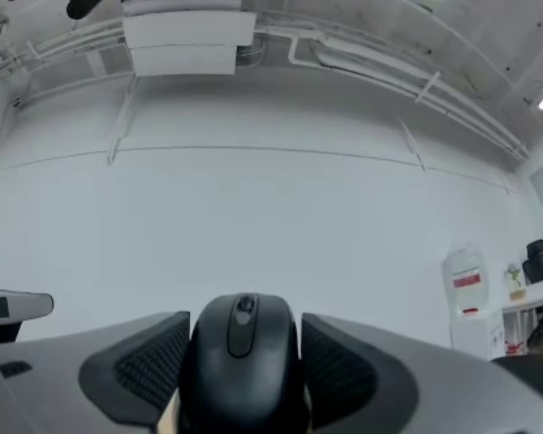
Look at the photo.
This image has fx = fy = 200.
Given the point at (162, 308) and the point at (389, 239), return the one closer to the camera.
The point at (162, 308) is closest.

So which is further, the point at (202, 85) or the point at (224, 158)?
Probably the point at (202, 85).

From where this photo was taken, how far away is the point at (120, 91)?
Roughly 4.4 feet from the viewpoint.

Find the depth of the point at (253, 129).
It's about 4.6 feet away.

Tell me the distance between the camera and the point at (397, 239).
4.0 feet.

